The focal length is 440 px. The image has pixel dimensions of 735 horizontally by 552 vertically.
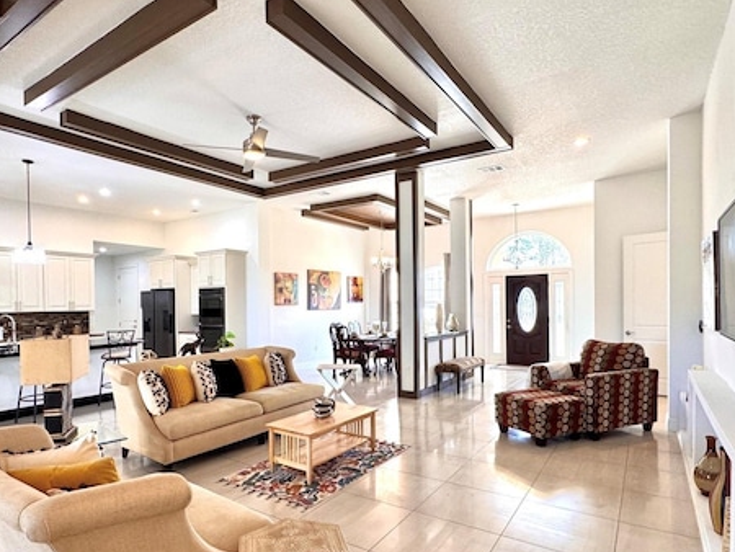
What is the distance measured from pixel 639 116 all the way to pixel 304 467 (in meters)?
4.78

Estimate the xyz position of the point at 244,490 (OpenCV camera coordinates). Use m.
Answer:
(-0.91, 1.59, 3.10)

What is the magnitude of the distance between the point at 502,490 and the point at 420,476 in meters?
0.62

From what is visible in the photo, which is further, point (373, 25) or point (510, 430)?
point (510, 430)

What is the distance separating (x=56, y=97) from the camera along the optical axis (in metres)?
3.77

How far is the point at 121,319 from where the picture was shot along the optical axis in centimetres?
997

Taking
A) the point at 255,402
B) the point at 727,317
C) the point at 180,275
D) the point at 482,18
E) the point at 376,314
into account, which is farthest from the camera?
the point at 376,314

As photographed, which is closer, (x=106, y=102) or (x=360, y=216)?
(x=106, y=102)

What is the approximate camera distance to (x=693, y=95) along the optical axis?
440cm

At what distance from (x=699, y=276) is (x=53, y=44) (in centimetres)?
603

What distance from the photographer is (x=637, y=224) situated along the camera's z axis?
6.73 m

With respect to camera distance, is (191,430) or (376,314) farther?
(376,314)

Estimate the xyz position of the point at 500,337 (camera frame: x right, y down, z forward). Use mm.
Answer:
(2900, 1390, 9807)

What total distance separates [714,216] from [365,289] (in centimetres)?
816

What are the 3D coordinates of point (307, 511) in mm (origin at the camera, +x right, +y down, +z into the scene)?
(-397, 1568, 2789)

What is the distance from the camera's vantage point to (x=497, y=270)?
998 cm

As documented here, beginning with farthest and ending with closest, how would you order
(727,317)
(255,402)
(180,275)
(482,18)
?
(180,275) → (255,402) → (482,18) → (727,317)

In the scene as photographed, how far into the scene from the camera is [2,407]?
16.2 feet

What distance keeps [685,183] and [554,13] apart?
2588 millimetres

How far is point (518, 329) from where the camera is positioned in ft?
31.5

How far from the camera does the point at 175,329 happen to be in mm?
8289

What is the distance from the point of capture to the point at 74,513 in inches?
42.2

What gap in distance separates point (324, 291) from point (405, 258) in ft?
12.0
